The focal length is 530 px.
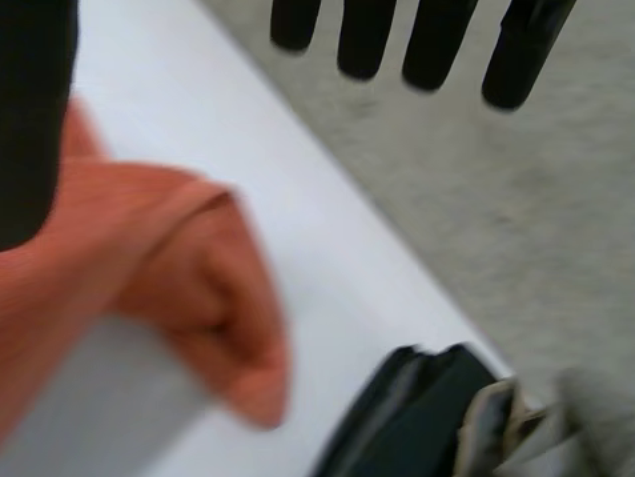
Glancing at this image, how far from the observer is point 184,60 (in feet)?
1.730

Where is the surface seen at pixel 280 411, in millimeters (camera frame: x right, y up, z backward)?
(-23, -105, -324)

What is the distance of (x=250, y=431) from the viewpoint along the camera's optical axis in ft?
1.013

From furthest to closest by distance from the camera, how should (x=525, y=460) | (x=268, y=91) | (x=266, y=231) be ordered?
(x=268, y=91)
(x=266, y=231)
(x=525, y=460)

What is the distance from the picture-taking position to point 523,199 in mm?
585

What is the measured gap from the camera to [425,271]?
2.119ft

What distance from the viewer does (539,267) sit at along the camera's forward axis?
0.600 m

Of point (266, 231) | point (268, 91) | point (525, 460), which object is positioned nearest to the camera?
point (525, 460)

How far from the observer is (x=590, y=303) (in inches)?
23.26

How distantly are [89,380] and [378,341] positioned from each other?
0.845ft

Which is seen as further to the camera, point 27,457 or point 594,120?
point 594,120

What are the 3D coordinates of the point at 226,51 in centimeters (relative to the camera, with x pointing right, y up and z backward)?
(-10.7, 22.1, -60.3)

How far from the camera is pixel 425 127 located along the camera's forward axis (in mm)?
601

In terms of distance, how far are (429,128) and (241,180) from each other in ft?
0.798

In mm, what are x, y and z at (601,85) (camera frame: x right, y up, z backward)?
(280, 151, -526)

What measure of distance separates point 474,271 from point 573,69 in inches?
9.44

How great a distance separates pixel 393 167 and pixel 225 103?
0.214 metres

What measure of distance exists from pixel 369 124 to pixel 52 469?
49.2 cm

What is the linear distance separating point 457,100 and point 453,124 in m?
0.026

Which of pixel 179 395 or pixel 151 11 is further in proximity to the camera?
pixel 151 11

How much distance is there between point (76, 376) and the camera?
0.858 ft

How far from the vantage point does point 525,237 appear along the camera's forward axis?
1.959ft

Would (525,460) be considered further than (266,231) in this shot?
No
